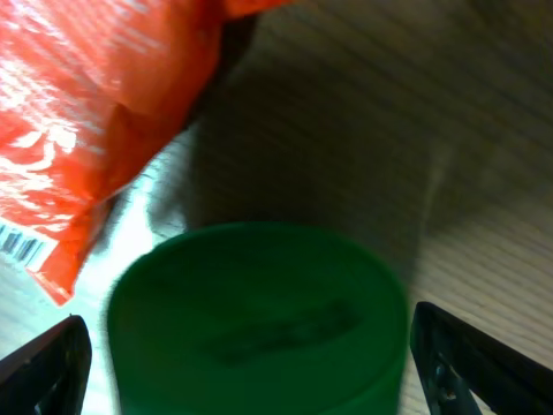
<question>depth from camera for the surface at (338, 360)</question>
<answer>around 9 centimeters</answer>
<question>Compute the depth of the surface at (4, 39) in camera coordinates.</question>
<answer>around 6 centimeters</answer>
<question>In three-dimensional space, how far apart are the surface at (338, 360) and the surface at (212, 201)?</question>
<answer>around 5 centimeters</answer>
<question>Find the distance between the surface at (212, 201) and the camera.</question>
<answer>around 11 centimeters</answer>
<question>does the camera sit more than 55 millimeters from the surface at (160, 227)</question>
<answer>yes</answer>
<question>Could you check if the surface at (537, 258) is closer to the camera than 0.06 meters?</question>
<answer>no</answer>
